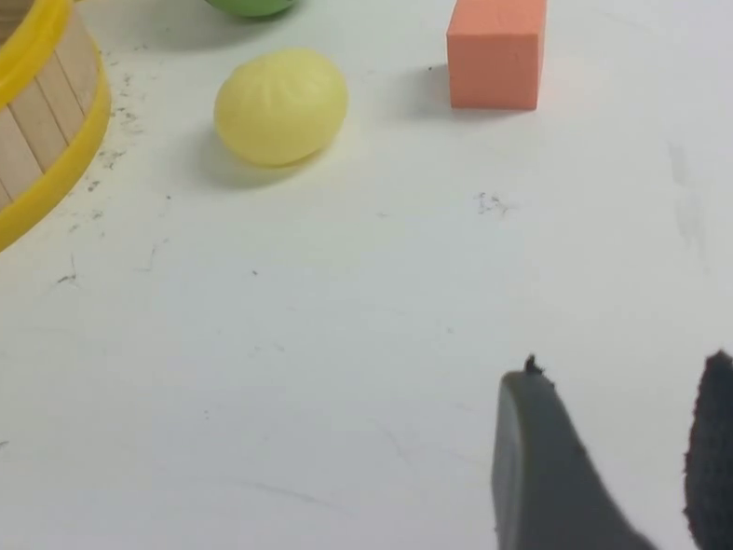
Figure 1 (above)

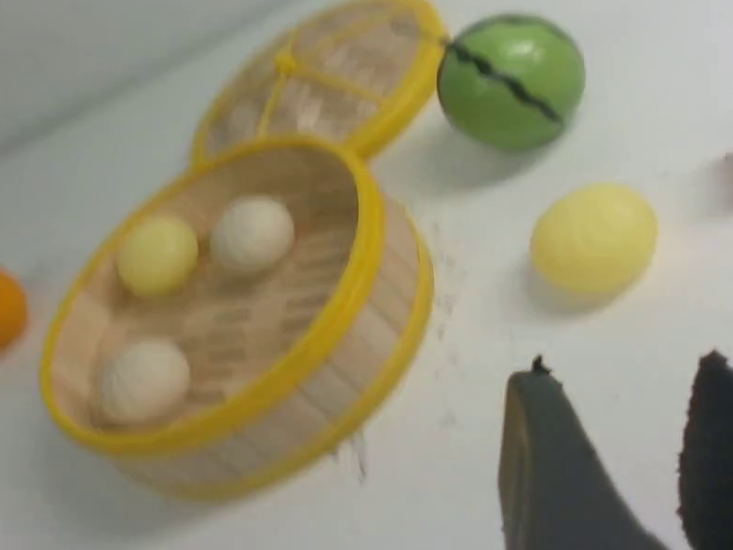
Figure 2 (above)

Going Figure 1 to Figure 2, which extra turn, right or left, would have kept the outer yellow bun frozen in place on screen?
right
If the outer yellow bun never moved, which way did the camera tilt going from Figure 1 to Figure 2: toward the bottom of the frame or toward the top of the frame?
toward the top of the frame
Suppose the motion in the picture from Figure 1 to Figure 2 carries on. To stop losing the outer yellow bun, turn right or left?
right
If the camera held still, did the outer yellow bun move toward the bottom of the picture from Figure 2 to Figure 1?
no
